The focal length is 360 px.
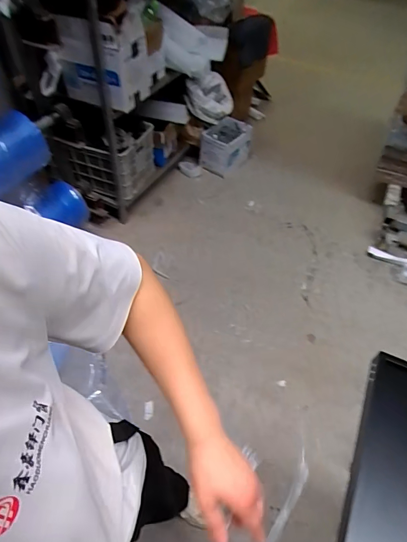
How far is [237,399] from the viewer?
4.735 ft

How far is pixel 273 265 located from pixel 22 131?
1.318 meters

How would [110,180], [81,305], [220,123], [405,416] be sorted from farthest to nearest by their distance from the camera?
1. [220,123]
2. [110,180]
3. [405,416]
4. [81,305]

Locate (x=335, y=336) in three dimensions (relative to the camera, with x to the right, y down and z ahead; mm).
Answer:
(636, 317, 1709)

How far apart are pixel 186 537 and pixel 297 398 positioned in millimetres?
637

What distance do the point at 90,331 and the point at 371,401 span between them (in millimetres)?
497

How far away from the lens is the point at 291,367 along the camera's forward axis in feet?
5.111

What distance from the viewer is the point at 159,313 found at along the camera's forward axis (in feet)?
1.286

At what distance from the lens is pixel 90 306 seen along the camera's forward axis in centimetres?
32.1

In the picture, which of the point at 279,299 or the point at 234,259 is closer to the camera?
the point at 279,299

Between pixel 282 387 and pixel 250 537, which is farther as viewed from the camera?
pixel 282 387

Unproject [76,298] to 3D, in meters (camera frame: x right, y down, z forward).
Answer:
(-0.107, 0.023, 0.300)

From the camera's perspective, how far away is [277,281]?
1856mm

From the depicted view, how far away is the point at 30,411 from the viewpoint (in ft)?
0.806

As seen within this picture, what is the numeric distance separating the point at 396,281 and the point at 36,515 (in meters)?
1.937

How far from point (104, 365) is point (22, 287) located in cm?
136.5

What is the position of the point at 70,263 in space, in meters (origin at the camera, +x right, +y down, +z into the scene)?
(-0.105, -0.006, 0.281)

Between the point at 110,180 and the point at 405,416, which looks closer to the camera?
the point at 405,416

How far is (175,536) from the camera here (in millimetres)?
1144

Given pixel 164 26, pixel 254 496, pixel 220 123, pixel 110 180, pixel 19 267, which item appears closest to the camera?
pixel 19 267

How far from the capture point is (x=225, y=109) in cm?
218.7

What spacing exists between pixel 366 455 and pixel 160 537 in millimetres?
904

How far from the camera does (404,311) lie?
5.644 ft
